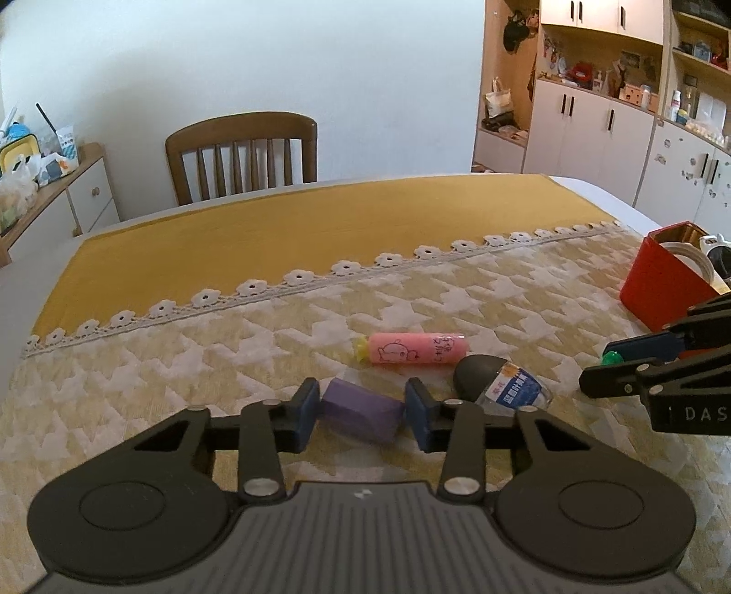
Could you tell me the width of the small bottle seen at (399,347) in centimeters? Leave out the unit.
1.7
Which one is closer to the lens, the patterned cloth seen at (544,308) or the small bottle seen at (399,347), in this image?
small bottle
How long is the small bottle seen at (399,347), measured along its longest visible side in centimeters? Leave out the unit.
6.1
